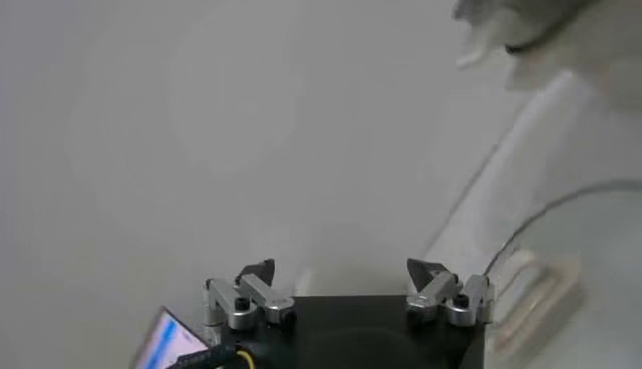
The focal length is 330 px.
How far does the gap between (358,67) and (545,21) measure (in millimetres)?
393

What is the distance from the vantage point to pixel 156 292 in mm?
798

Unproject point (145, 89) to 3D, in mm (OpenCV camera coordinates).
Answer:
(-370, -203, 678)

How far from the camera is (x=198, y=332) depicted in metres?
0.81

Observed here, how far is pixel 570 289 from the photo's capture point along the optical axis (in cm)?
30.3

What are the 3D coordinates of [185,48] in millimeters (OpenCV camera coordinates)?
(-278, -277, 653)

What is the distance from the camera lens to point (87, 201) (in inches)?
29.42

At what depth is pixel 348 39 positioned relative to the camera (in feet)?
2.04

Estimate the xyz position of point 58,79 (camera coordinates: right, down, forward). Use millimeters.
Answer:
(-551, -224, 676)

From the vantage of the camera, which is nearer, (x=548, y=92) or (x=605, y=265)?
(x=605, y=265)

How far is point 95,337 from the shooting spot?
0.84m

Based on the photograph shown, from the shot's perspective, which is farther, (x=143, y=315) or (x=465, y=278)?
(x=143, y=315)

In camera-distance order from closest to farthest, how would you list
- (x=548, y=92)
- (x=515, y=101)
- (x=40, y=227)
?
(x=548, y=92) → (x=515, y=101) → (x=40, y=227)

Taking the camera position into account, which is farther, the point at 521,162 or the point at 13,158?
the point at 13,158

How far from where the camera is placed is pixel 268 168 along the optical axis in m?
0.70

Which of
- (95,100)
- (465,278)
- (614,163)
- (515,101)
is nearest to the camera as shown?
(614,163)

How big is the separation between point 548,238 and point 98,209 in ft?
2.83

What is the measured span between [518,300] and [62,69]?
0.88m

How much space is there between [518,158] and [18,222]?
3.485 feet

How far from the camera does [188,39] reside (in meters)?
0.65

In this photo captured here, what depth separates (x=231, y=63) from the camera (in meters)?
0.66

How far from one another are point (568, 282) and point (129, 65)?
792mm

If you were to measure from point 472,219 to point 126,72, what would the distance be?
0.73 m
